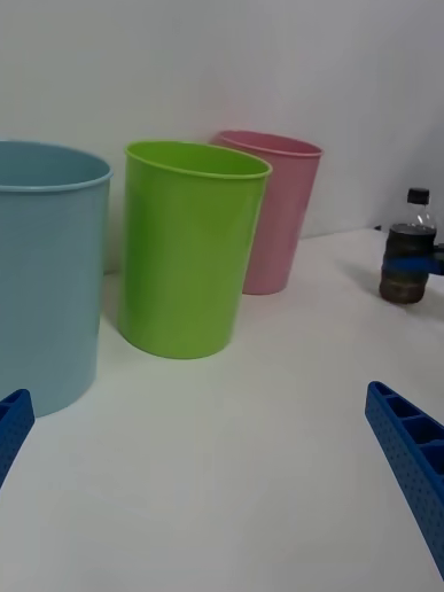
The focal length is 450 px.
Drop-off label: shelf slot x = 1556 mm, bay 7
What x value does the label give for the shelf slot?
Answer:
1556 mm
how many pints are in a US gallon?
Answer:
There are 8 pints in a US gallon.
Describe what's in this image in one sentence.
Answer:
Three plastic bins in light blue, green and pink stand on a white surface near a white wall, with a dark bottle off to the right and blue gripper fingers at the edges.
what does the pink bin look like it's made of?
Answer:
It looks like it's made of plastic.
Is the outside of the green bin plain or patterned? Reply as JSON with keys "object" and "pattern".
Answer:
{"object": "green bin", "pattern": "plain"}
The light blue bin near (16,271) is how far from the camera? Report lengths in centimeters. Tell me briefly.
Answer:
Estimated at 31.4 cm.
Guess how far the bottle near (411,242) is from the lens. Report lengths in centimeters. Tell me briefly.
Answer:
Somewhere near 66.6 cm.
